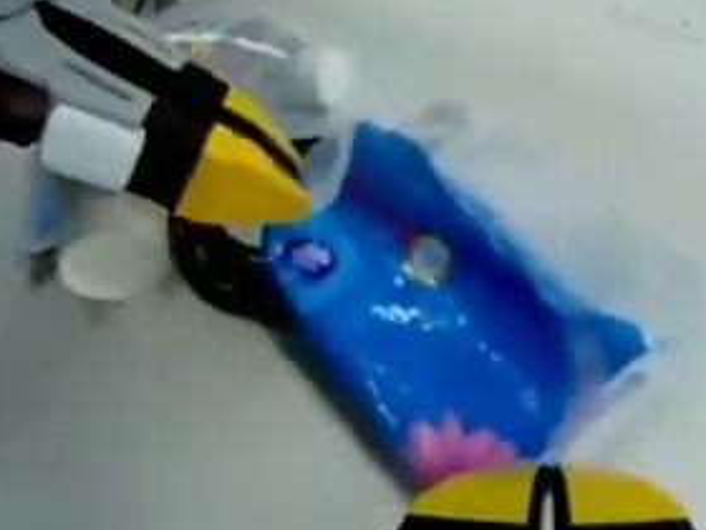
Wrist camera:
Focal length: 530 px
Depth difference? the point at <687, 74> vs. the point at <255, 379>. (Unit: inches) Leave out the unit.
Answer: 3.3
Is the point at <671, 87> set back farther from the camera than the point at <162, 516>?
Answer: yes
What depth would a depth sensor at the camera report for the point at <147, 84>? (Unit: inches) Leave out the unit.
Answer: 7.0
Give me the range from the camera to the point at <190, 18>. (Unit: inches) Leave out the unit.
Answer: 20.4
